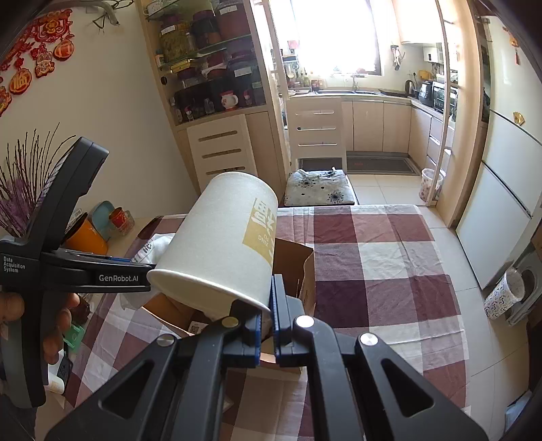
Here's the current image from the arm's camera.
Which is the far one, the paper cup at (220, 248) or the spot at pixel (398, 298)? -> the spot at pixel (398, 298)
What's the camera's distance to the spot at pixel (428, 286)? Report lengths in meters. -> 0.336 metres
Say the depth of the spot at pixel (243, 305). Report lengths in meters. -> 0.090 metres
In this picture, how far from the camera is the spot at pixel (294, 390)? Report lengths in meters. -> 0.253 metres
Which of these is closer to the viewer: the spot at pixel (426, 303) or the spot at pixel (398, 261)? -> the spot at pixel (426, 303)
